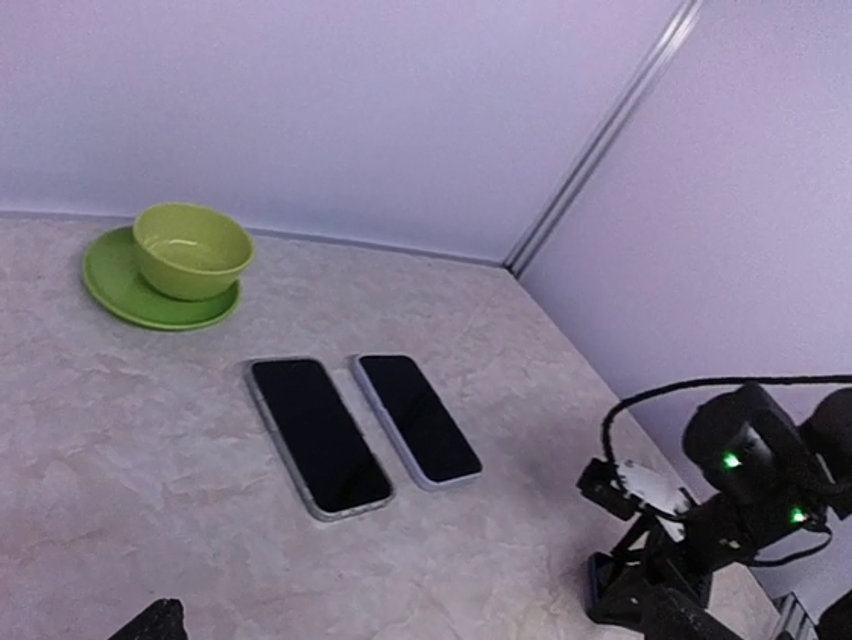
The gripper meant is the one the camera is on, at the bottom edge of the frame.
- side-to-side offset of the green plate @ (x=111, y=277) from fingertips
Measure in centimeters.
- left: 25.9 centimeters
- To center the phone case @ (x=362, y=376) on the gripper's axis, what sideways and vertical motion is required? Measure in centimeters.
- left: 4.2 centimeters and down: 13.7 centimeters
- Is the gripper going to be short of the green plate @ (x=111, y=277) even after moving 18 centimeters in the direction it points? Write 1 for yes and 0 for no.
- 1
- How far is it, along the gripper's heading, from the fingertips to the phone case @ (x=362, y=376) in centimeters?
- 37.5 centimeters
